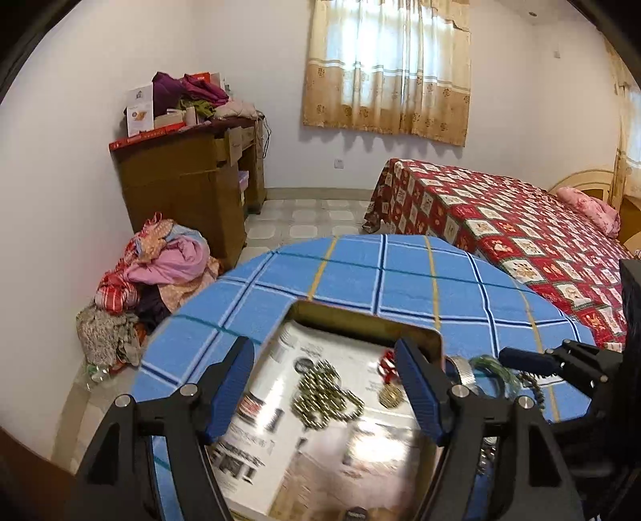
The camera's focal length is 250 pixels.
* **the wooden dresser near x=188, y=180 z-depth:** 0.92m
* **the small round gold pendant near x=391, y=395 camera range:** 0.20m
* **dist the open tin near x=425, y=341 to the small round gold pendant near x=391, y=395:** 0.06m
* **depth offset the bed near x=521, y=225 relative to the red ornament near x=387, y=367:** 0.34m
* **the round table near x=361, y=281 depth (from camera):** 0.32m
